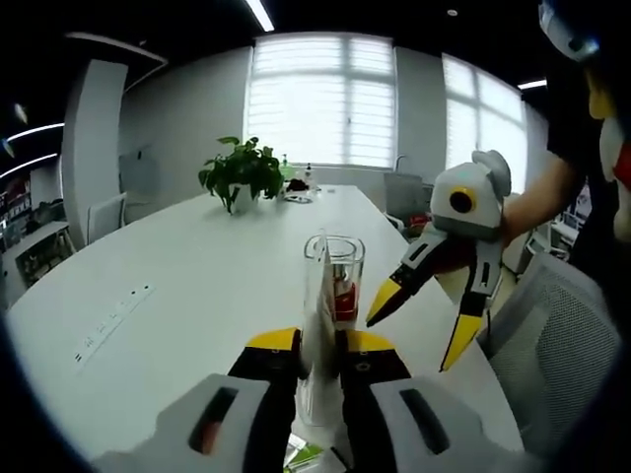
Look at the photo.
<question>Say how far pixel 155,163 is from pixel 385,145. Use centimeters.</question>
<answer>312 cm</answer>
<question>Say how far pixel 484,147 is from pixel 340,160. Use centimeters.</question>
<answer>212 cm</answer>
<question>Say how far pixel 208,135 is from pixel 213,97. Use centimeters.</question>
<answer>53 cm</answer>
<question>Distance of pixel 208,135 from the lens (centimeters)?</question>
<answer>210 cm</answer>
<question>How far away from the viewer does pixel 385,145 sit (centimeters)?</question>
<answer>218 cm</answer>
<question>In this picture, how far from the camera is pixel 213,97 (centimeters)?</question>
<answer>194 cm</answer>
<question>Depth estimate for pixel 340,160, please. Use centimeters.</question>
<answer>227 cm</answer>
